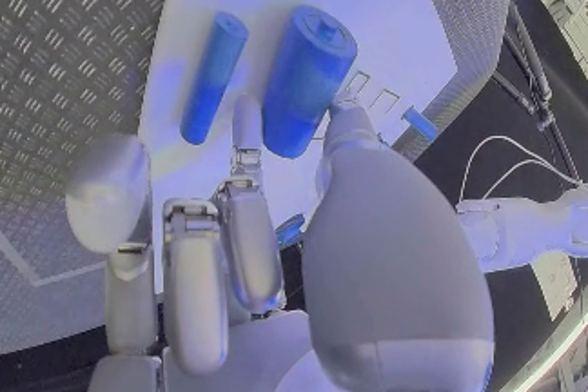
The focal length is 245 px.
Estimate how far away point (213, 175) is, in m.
0.16
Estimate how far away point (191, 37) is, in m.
0.09
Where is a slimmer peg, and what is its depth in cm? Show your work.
Position in the image: (211, 75)
Edge pixels: (188, 141), (235, 17)
Size in pixels = sqrt((235 - 188)^2 + (141 - 17)^2) = 133 px
Real size: about 4.9 cm
Depth = focal length * real size / size in pixels = 245 * 4.9 / 133 = 9.0 cm
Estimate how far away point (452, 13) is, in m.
0.18
